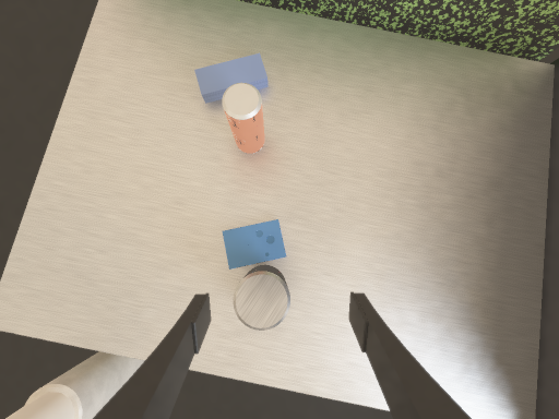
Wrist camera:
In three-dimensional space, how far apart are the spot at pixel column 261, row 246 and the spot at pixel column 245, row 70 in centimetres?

Roughly 31 cm

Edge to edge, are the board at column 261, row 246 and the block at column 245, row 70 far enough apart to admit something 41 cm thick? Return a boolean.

False

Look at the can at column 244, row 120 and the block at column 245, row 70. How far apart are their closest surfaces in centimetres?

Roughly 7 cm

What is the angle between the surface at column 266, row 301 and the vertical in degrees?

Roughly 90 degrees

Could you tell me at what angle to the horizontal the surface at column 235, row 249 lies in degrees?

Roughly 0 degrees

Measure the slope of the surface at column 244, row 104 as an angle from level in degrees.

Roughly 0 degrees

